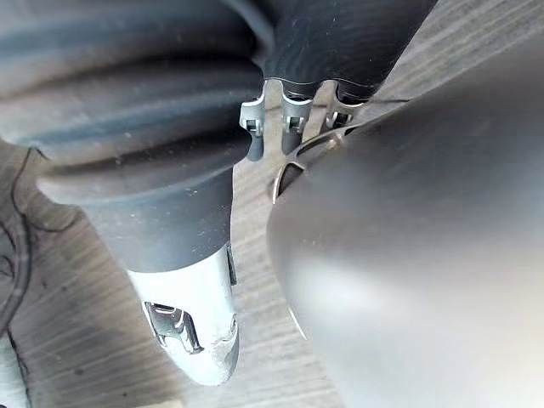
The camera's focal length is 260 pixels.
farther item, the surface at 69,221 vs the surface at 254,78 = the surface at 69,221
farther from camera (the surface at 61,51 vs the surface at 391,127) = the surface at 391,127
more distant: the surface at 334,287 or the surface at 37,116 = the surface at 334,287
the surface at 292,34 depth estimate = 69 mm
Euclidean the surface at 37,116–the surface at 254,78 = 39 mm
